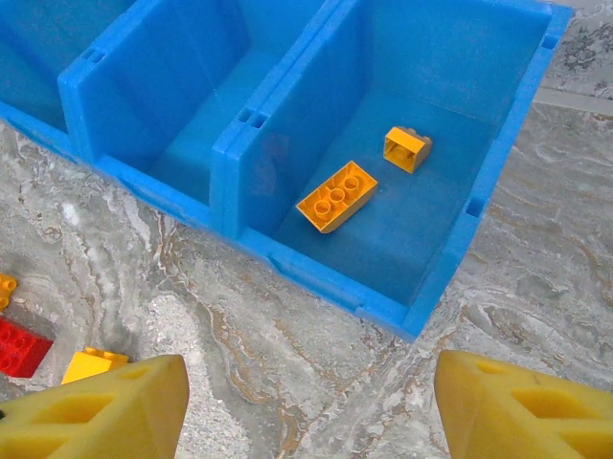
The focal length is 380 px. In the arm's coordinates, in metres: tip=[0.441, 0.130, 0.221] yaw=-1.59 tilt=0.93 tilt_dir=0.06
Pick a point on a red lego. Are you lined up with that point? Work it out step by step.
Red lego: at (24, 348)
Spot straight below the gripper: (341, 405)
Gap right in the image ≈ -0.249 m
Gap up in the image ≈ 0.044 m
Image right, in the arm's axes = (cos(yaw), sin(yaw)) = (cos(-1.59), sin(-1.59)) = (-0.019, -1.000)
Image up, in the arm's axes = (-sin(yaw), cos(yaw)) = (1.000, -0.019)
Move = gap right × image right + gap up × image up = -0.249 × (-0.019, -1.000) + 0.044 × (1.000, -0.019) = (0.049, 0.248) m
Target = tip + move = (0.441, 0.130) + (0.049, 0.248) = (0.490, 0.378) m
Distance to move = √(0.049² + 0.248²) = 0.253 m
Lined up (within 0.02 m)? 0.253 ≥ 0.02, so no
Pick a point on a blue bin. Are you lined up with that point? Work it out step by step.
Blue bin: at (220, 107)
Spot straight below the gripper: (341, 405)
Gap right in the image ≈ -0.111 m
Gap up in the image ≈ 0.288 m
Image right, in the arm's axes = (cos(yaw), sin(yaw)) = (cos(-1.59), sin(-1.59)) = (-0.019, -1.000)
Image up, in the arm's axes = (-sin(yaw), cos(yaw)) = (1.000, -0.019)
Move = gap right × image right + gap up × image up = -0.111 × (-0.019, -1.000) + 0.288 × (1.000, -0.019) = (0.290, 0.106) m
Target = tip + move = (0.441, 0.130) + (0.290, 0.106) = (0.731, 0.236) m
Distance to move = √(0.290² + 0.106²) = 0.309 m
Lined up (within 0.02 m)? 0.309 ≥ 0.02, so no
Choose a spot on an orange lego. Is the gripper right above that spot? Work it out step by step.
Orange lego: at (341, 196)
Spot straight below the gripper: (341, 405)
Gap right in the image ≈ 0.010 m
Gap up in the image ≈ 0.158 m
Image right, in the arm's axes = (cos(yaw), sin(yaw)) = (cos(-1.59), sin(-1.59)) = (-0.019, -1.000)
Image up, in the arm's axes = (-sin(yaw), cos(yaw)) = (1.000, -0.019)
Move = gap right × image right + gap up × image up = 0.010 × (-0.019, -1.000) + 0.158 × (1.000, -0.019) = (0.158, -0.013) m
Target = tip + move = (0.441, 0.130) + (0.158, -0.013) = (0.599, 0.117) m
Distance to move = √(0.158² + (-0.013)²) = 0.159 m
Lined up (within 0.02 m)? 0.159 ≥ 0.02, so no
